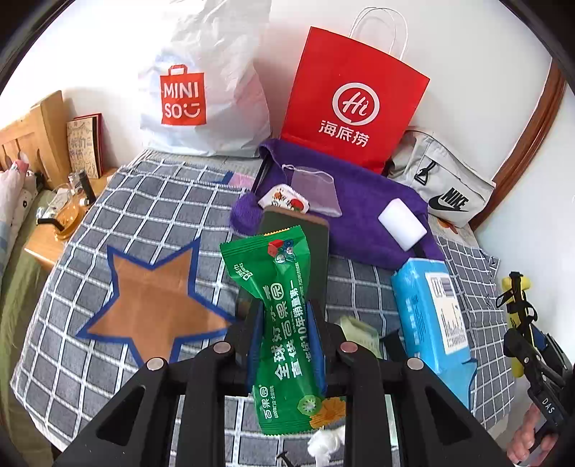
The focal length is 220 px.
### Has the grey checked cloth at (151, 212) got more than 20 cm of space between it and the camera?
Yes.

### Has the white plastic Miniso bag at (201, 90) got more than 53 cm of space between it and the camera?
No.

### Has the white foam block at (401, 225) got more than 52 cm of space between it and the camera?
No.

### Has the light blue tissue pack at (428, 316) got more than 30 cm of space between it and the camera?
No.

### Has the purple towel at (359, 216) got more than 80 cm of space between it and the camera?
No.

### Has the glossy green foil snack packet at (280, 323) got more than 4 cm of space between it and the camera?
Yes.

